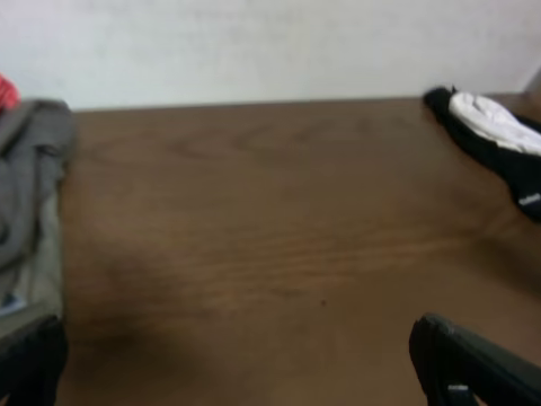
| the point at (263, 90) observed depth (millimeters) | 620 |
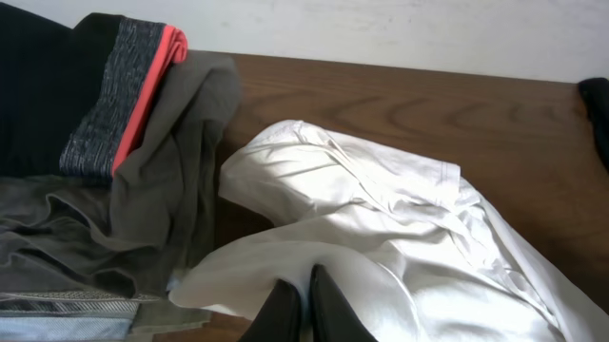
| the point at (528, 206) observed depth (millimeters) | 434 |
